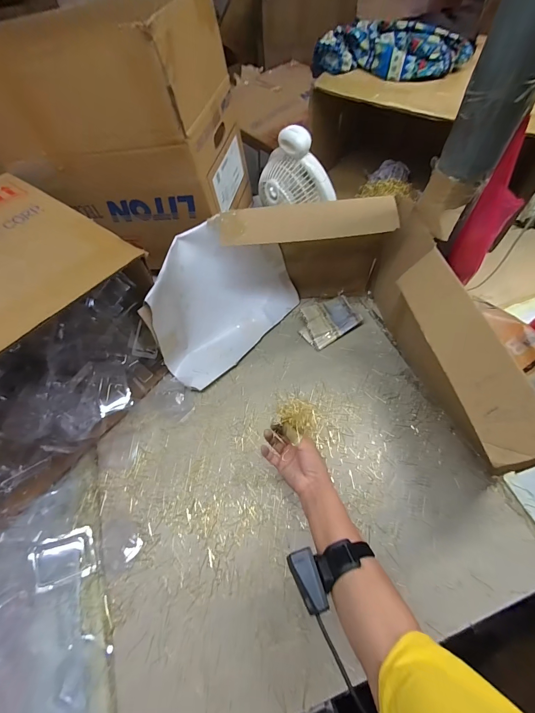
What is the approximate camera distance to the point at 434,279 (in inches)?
21.45

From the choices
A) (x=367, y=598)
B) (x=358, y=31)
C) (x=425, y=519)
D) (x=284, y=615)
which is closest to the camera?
(x=367, y=598)

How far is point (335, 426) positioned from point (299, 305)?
347 millimetres

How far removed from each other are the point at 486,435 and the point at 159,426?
1.993ft

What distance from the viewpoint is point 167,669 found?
48.8 cm

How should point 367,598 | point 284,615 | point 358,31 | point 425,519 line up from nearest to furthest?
point 367,598 < point 284,615 < point 425,519 < point 358,31

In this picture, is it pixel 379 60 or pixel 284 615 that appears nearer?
pixel 284 615

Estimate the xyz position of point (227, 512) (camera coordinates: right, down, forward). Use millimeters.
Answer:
(-76, 297, 598)

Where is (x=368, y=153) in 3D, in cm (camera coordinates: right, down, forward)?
(35.5, -71.4, 110.1)

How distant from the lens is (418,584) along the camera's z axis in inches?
20.42

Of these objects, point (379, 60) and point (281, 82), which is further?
point (281, 82)

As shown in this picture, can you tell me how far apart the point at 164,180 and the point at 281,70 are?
147.6 centimetres

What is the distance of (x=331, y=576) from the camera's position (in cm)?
40.1

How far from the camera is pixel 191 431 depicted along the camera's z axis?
2.265 feet

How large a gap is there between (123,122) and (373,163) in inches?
34.12

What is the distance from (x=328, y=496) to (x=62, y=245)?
2.084 ft

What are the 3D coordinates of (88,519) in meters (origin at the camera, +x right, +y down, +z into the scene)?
(-0.354, 0.323, 0.621)

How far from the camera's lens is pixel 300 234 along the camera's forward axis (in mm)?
674

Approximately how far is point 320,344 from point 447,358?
0.313m

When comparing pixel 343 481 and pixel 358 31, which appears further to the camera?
pixel 358 31

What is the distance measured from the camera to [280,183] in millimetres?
850

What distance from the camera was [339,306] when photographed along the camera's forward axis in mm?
832

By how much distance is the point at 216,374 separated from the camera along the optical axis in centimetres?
75.0
